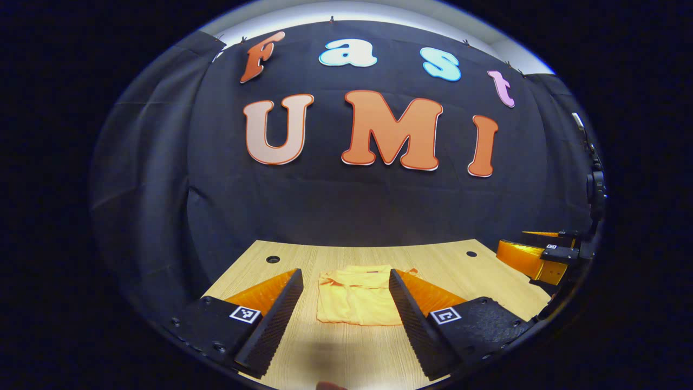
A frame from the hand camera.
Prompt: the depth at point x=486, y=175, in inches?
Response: Close to 21.1 inches.

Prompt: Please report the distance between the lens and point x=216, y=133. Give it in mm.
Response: About 511 millimetres.

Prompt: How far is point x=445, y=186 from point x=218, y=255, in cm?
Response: My estimate is 101.4 centimetres.

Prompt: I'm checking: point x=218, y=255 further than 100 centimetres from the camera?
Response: No.

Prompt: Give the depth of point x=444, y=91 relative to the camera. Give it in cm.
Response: It's 44.4 centimetres away.

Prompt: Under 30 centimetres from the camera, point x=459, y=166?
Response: No.

